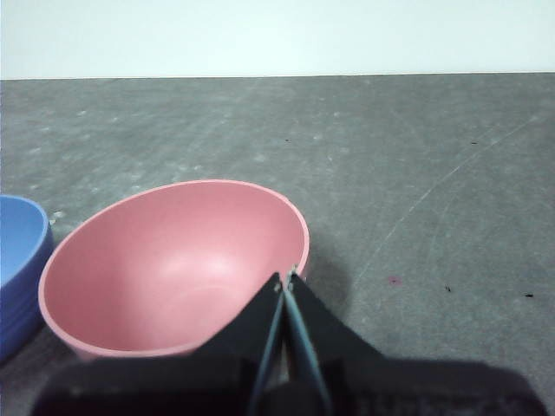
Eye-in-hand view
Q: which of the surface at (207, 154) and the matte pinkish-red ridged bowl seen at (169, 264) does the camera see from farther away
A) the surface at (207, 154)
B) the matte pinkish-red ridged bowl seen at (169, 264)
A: A
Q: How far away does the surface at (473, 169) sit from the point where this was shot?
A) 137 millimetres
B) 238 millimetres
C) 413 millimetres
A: C
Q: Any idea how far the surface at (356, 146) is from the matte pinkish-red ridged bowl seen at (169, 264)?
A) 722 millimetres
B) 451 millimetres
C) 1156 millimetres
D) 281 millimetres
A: D
